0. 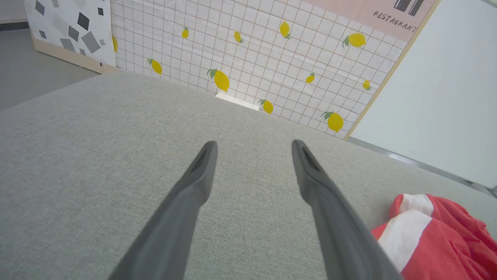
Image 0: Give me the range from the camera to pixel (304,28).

Estimated at 0.746 meters.

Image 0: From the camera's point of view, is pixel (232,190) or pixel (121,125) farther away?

The farther one is pixel (121,125).

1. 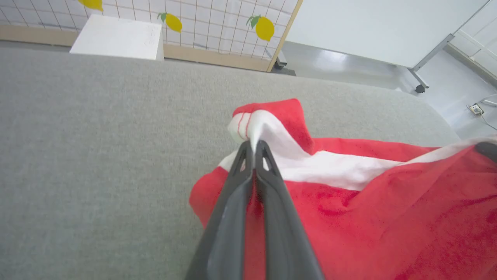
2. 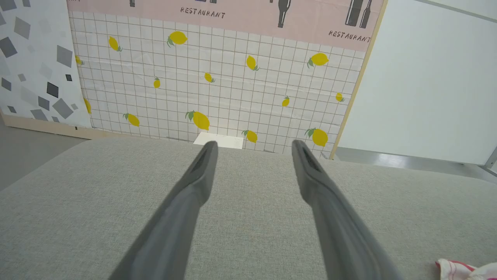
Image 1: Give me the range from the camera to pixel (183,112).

About 0.226 meters from the camera.

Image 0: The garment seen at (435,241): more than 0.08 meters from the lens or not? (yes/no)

Yes.

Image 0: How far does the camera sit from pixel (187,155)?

The depth is 0.259 meters.

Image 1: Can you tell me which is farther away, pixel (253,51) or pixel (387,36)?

My answer is pixel (387,36).

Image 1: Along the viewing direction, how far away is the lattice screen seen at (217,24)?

It's roughly 0.687 meters from the lens.

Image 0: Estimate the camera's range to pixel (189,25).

0.820 meters.

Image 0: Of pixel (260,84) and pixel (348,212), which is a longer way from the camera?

It would be pixel (260,84).

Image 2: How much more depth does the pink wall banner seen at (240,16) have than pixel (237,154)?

My estimate is 0.315 meters.

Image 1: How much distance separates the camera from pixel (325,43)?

Somewhere near 1.037 meters.

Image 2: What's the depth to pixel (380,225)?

It's roughly 0.270 meters from the lens.

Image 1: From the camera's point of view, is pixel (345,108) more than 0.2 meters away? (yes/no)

Yes.

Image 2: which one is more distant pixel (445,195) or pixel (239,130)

The farther one is pixel (239,130).

